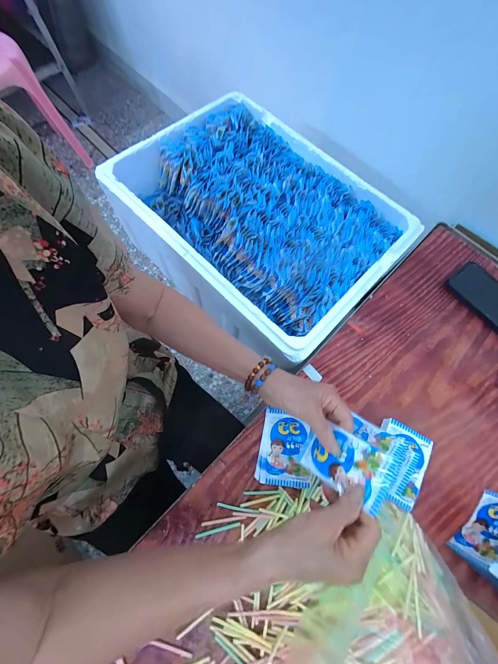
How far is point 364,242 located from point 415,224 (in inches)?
4.24

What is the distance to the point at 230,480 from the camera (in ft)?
1.272

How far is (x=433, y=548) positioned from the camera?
344 millimetres

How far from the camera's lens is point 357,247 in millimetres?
539

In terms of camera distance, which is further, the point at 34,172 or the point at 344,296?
the point at 344,296

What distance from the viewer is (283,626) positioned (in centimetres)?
33.1

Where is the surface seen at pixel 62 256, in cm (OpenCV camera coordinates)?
(-14.5, -5.9, 20.1)

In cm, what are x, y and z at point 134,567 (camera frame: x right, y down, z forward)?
(-11.7, 24.1, 26.4)

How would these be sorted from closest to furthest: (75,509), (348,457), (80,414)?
(80,414) < (348,457) < (75,509)

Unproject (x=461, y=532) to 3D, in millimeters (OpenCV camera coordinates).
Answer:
(303, 287, 368)

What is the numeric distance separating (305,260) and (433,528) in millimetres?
480

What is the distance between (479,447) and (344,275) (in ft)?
1.175

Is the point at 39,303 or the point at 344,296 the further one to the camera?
the point at 344,296

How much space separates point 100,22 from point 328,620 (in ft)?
8.304

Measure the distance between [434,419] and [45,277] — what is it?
1.791 feet

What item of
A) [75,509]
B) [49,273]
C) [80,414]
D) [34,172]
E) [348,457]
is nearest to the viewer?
[34,172]

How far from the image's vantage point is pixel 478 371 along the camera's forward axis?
0.451 metres

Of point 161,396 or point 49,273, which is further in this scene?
point 161,396

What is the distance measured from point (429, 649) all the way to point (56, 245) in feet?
1.874

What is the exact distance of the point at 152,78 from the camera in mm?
1495

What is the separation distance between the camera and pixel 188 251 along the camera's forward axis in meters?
0.477

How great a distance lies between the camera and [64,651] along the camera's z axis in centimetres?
21.9

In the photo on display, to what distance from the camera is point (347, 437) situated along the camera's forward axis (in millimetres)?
322
